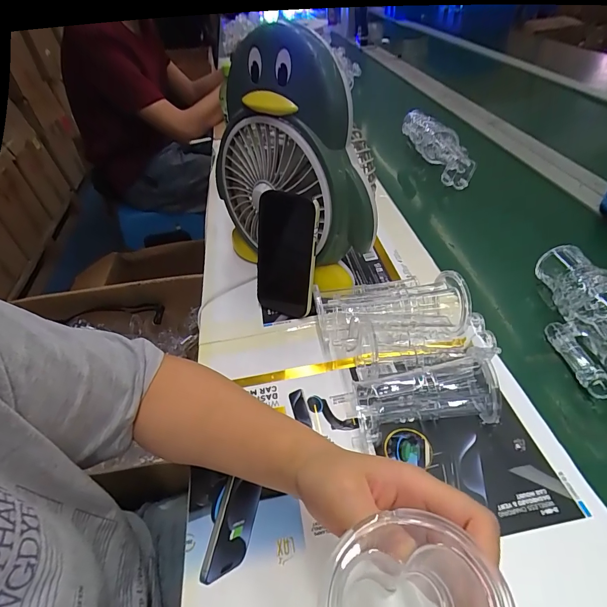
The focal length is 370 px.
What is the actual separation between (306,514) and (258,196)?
1.135 feet

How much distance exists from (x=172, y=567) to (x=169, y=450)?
192 millimetres

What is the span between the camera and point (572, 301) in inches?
16.51

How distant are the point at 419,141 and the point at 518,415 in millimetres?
601

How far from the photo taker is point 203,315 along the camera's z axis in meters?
0.499

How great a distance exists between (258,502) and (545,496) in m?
0.238

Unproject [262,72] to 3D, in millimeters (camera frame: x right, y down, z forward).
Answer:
(-44, -244, 393)

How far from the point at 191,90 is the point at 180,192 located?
1.264 ft

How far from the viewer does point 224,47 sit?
6.592 feet

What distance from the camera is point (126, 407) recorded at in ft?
1.058

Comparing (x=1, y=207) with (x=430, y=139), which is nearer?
(x=430, y=139)

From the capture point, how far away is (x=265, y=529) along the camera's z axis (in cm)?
30.9

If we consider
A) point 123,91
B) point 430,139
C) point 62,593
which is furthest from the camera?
point 123,91

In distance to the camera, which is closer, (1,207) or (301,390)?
(301,390)

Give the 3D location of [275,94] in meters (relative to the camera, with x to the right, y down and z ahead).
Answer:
(-0.029, -0.215, 0.383)

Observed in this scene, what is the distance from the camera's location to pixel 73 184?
7.964 feet

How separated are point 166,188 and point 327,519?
1.282 m

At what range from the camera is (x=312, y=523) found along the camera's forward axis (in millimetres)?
306

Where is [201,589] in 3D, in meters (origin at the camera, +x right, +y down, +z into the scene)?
(-0.078, 0.218, 0.284)

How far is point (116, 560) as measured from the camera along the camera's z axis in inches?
12.93

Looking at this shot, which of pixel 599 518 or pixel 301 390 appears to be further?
pixel 301 390

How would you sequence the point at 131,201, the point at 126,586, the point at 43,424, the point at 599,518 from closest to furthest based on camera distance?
the point at 43,424
the point at 599,518
the point at 126,586
the point at 131,201

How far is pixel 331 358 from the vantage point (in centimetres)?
42.9
